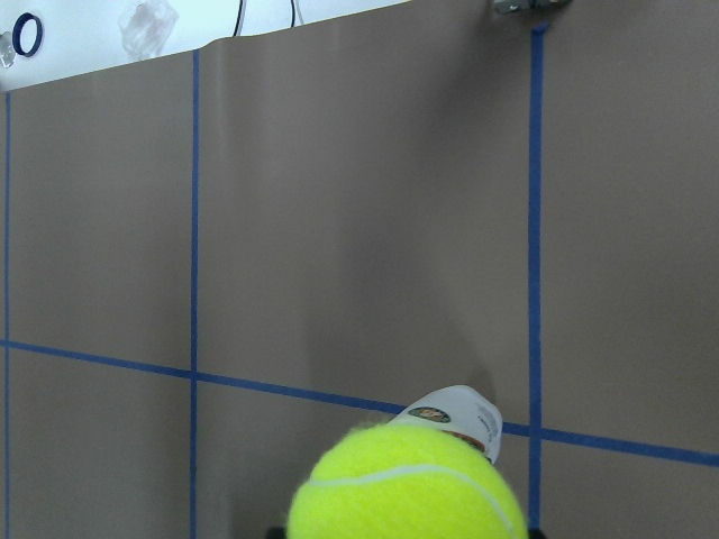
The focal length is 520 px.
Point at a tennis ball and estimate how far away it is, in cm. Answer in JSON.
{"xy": [393, 482], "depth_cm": 14.1}
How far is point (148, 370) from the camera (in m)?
0.673
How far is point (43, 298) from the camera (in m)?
0.777
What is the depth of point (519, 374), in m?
0.457
